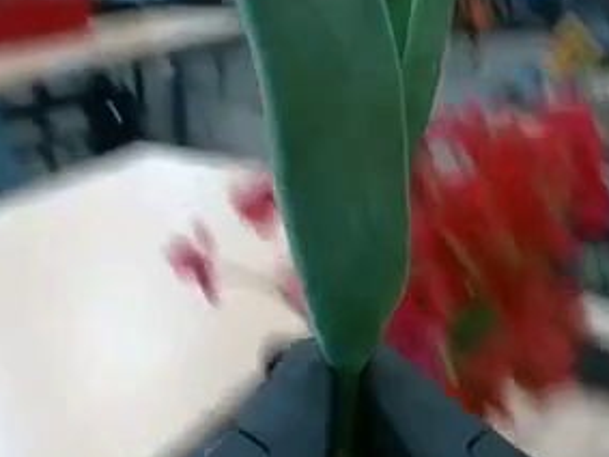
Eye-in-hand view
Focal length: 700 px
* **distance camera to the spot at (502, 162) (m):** 0.29
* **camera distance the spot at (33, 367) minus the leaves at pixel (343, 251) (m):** 0.67
